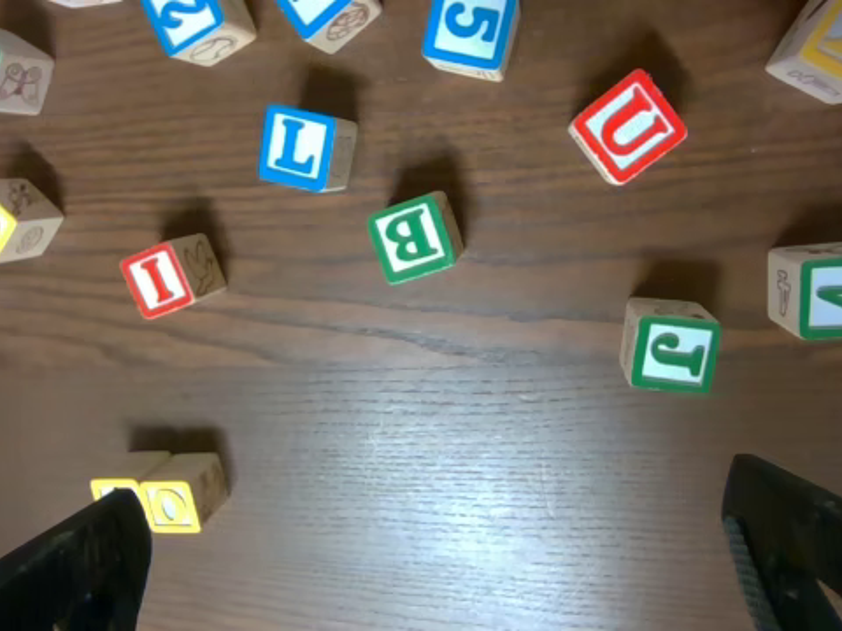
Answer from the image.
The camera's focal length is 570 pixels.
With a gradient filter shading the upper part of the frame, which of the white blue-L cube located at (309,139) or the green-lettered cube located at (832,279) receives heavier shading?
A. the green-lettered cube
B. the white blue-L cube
B
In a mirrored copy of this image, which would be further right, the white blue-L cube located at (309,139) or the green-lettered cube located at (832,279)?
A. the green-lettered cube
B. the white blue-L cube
B
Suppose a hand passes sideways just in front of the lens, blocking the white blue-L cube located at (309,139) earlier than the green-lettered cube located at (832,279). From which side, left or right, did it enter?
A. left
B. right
A
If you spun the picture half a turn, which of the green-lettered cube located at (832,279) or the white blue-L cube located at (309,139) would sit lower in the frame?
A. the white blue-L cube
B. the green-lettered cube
A
